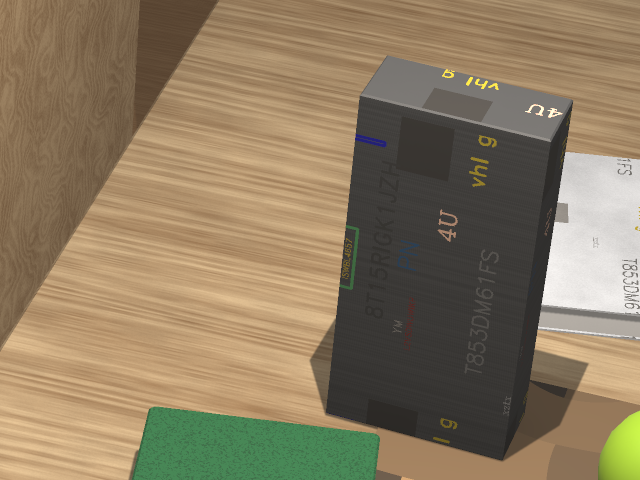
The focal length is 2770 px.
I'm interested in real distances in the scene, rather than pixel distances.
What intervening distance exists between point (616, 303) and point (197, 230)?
21.8 cm

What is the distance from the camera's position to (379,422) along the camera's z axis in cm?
128.4

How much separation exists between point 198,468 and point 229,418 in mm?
40

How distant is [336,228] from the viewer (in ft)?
4.686

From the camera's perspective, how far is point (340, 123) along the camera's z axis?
4.979 feet

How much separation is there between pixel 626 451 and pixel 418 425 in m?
0.114

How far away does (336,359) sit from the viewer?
1.273 meters

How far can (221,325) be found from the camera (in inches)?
53.01

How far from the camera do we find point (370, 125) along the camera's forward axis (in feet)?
3.950

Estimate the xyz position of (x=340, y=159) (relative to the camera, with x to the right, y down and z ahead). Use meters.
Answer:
(0.011, -0.043, 1.486)

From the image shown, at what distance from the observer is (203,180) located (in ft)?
4.778

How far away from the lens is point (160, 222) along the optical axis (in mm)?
1419

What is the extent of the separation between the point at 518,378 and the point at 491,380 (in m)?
0.014

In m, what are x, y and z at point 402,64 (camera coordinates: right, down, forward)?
(0.036, -0.077, 1.223)

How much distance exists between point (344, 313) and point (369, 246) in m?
0.040

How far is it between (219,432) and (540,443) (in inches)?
6.22

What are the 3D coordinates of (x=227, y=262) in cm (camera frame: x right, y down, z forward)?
(-4.7, 1.1, 139.3)

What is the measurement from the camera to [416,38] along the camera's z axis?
160.6 cm
